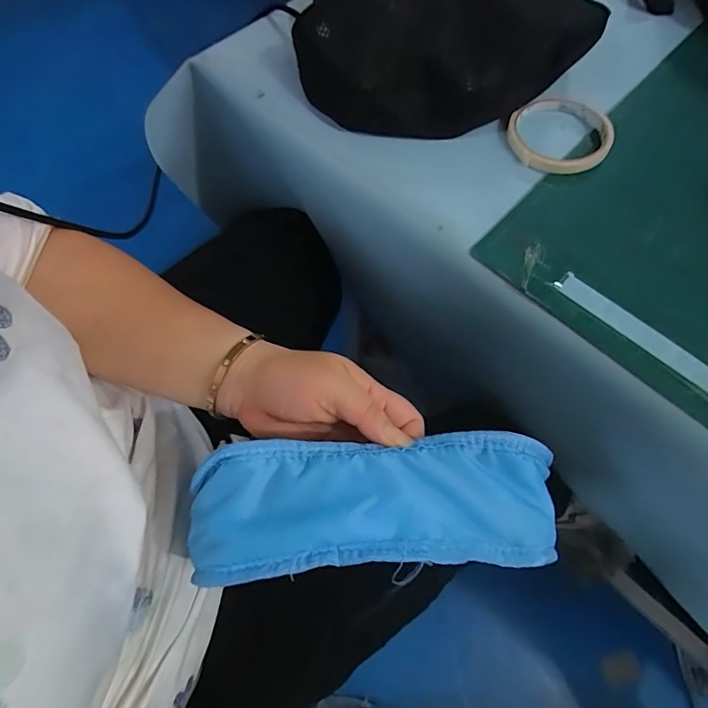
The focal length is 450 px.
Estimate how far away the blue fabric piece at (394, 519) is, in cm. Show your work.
Edges: (190, 517), (551, 496)
Actual span ≈ 20.6 cm
Span in the image = √((551 − 190)² + (517 − 496)²) = 362 px
Depth = focal length × actual span ÷ span in the image = 450 × 20.6 ÷ 362 = 25.6 cm
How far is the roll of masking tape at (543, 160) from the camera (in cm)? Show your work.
Edges: (505, 136), (614, 136)
Actual span ≈ 9.7 cm
Span in the image = 614 − 505 = 109 px
Depth = focal length × actual span ÷ span in the image = 450 × 9.7 ÷ 109 = 40.0 cm
